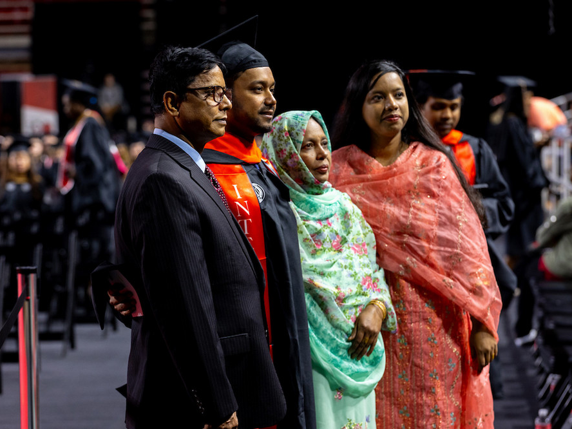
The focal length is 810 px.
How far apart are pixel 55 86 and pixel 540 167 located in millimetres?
10452

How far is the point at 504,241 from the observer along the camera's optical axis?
9886 millimetres

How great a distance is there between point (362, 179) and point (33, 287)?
45.5 inches

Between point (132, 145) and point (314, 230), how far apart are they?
6171mm

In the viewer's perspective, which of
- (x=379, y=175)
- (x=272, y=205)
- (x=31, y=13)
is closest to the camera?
(x=272, y=205)

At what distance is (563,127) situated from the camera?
9301 millimetres

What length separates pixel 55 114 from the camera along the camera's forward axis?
1502 cm

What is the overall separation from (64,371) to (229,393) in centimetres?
380

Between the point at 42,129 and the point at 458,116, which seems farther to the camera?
the point at 42,129

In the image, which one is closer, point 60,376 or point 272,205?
point 272,205

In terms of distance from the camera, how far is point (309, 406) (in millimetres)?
2027

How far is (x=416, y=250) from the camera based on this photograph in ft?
7.87

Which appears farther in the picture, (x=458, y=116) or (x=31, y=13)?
(x=31, y=13)

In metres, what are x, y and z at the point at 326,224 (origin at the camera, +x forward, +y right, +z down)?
(2.22, 0.11, 0.03)

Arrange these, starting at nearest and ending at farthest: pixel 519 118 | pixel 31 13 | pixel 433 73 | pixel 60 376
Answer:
pixel 433 73 < pixel 60 376 < pixel 519 118 < pixel 31 13

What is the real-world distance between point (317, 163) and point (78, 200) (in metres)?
4.66

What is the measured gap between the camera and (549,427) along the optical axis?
11.5 feet

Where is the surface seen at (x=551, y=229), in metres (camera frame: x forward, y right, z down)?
(5.09, 1.68, 0.10)

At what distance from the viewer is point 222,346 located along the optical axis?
1.72m

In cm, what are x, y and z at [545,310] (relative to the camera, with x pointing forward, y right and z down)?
(424, 137, 50)

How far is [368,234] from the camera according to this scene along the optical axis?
2372 mm

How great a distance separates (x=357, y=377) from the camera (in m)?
2.21

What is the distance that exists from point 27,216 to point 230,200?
489cm
